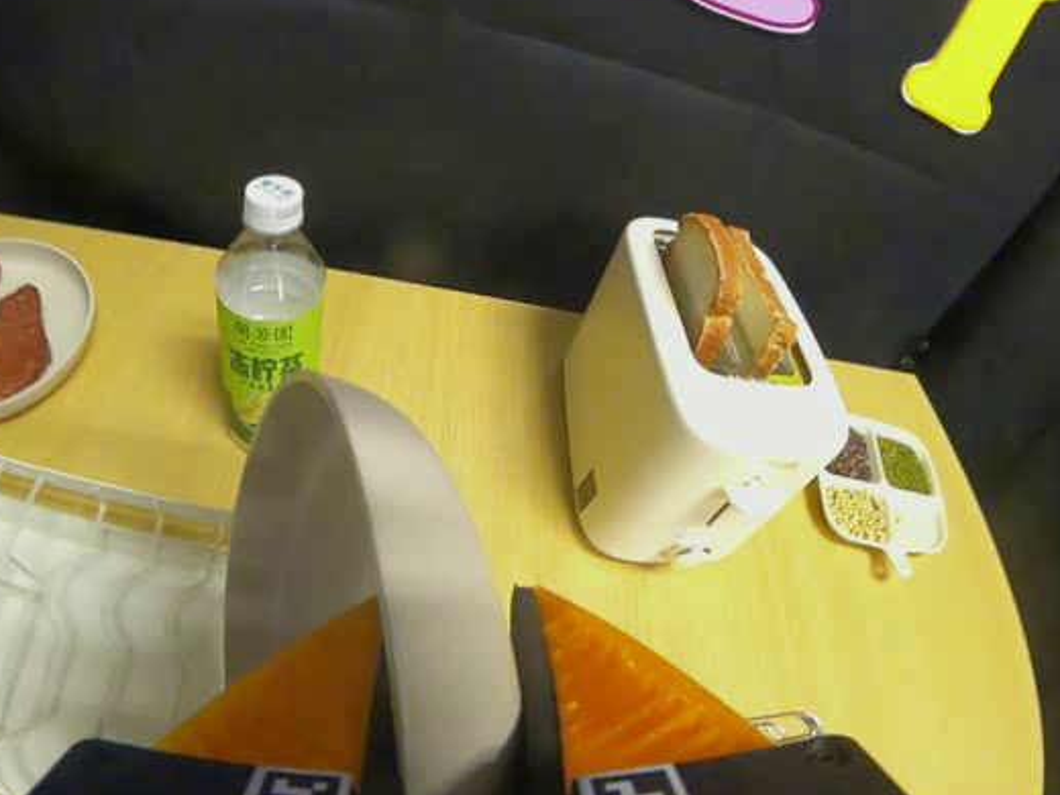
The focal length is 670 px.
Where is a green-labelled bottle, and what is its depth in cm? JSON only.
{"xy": [270, 310], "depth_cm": 32.5}
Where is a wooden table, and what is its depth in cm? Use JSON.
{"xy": [910, 657], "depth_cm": 38.4}
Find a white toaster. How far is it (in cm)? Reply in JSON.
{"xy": [683, 414], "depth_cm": 32.6}
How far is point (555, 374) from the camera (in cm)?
53.8
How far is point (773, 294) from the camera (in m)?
0.381
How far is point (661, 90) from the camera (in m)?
0.533
